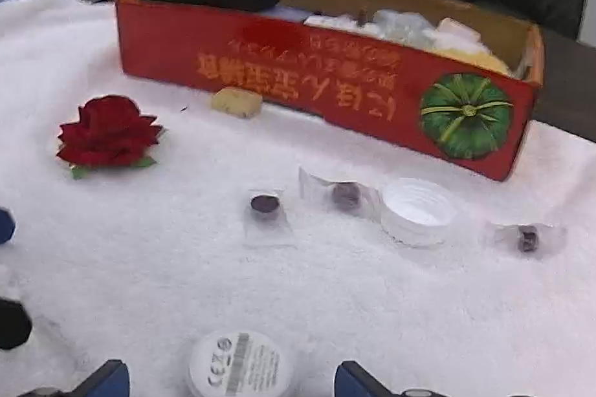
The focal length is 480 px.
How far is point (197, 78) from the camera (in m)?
0.358
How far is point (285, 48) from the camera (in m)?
0.302
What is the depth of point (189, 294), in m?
0.207
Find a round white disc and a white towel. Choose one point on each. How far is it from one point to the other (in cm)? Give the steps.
Round white disc: at (241, 384), depth ≈ 16.5 cm
White towel: at (556, 339), depth ≈ 18.3 cm
Gap across the image ≈ 14.5 cm
Depth gap = 18.3 − 16.5 = 1.8 cm
Straight-line distance = √(gap across the image² + depth gap²) = √(14.5² + 1.8²) = 14.6 cm
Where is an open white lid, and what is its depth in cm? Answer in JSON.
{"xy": [419, 211], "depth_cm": 22.9}
